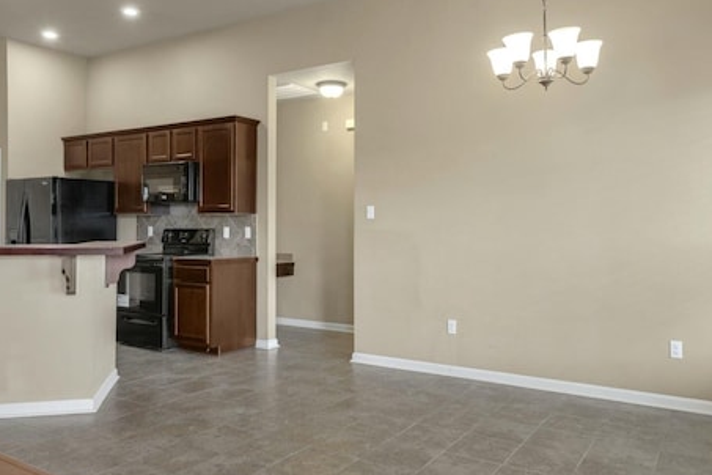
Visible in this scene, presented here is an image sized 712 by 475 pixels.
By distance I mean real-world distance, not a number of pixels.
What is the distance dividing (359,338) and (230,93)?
280 centimetres

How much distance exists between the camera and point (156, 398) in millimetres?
4005

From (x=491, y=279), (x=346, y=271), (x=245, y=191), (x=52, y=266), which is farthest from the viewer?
(x=346, y=271)

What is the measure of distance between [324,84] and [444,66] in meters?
1.65

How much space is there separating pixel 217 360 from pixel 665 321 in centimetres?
354

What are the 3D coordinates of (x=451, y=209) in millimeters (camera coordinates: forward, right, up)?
(4662, 769, 223)

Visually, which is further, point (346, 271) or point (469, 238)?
point (346, 271)

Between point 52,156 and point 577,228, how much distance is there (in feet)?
19.2

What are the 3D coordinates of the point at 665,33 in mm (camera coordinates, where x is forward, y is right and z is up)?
(3782, 2039, 1342)

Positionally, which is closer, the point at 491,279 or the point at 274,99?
the point at 491,279

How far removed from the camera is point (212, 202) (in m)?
5.64

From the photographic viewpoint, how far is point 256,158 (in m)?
5.78

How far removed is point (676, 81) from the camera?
12.3ft

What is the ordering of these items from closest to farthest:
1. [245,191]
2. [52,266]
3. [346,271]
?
1. [52,266]
2. [245,191]
3. [346,271]

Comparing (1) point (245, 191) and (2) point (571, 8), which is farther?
(1) point (245, 191)

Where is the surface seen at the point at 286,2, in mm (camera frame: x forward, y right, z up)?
(5327, -637, 2168)

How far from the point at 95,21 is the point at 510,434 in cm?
537

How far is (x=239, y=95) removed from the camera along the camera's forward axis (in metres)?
5.85

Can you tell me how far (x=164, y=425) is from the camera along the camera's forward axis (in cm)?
347

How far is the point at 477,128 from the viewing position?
14.8ft

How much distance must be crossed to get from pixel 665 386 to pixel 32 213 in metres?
6.08

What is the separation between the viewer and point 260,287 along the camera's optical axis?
5767mm

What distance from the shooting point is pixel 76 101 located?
7033 mm
